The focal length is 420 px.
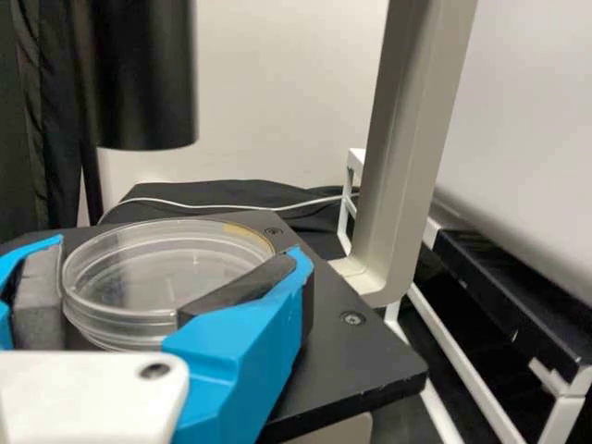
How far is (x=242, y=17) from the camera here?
0.685 meters

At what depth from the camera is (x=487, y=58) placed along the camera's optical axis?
33.5 centimetres

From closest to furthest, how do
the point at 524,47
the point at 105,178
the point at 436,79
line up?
the point at 436,79, the point at 524,47, the point at 105,178

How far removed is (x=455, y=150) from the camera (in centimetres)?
38.5

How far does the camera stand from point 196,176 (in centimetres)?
77.9

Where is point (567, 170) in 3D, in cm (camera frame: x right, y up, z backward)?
(16.8, 3.1, -25.7)

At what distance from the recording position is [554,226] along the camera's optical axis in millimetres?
270

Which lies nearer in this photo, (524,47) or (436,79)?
(436,79)

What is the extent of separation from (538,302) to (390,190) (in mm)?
139

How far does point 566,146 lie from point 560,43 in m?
0.064

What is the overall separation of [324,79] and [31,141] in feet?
1.575

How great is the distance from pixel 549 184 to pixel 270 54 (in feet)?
1.812

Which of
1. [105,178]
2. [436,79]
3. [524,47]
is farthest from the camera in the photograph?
[105,178]

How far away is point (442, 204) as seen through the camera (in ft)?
1.349

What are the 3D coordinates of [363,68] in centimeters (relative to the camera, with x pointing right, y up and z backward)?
(12.5, 27.1, -74.4)

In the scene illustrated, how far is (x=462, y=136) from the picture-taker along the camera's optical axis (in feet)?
1.227

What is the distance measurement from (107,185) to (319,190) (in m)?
0.388

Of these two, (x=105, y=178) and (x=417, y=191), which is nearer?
(x=417, y=191)

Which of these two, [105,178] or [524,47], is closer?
[524,47]

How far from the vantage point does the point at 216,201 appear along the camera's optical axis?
718 millimetres

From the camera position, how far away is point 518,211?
0.304 meters

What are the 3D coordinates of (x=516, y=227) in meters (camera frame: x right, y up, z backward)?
(0.164, -0.005, -0.307)

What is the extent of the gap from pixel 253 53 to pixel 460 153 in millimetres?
454
